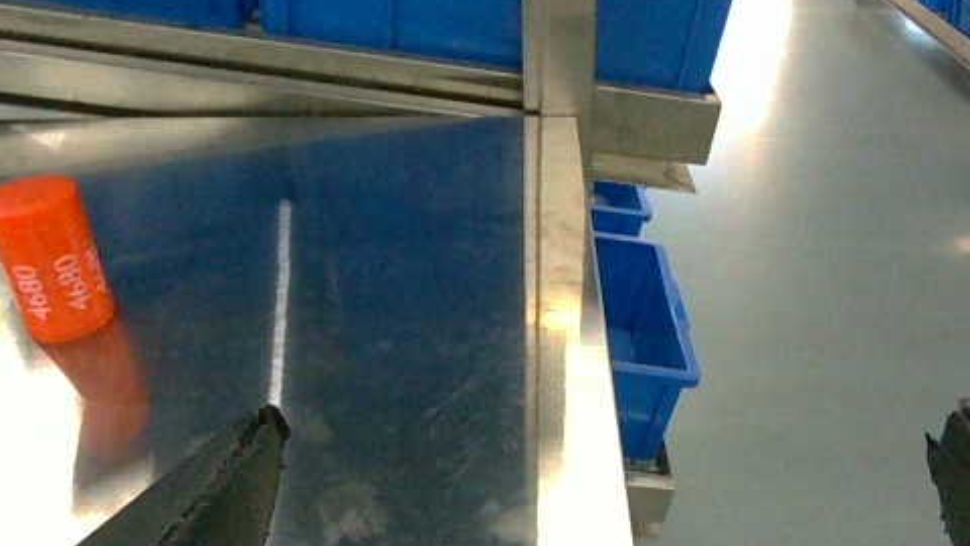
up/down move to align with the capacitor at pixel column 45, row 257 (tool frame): down 5.8 inches
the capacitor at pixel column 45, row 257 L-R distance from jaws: left 10.6 inches
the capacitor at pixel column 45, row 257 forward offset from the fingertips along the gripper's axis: 11.3 inches
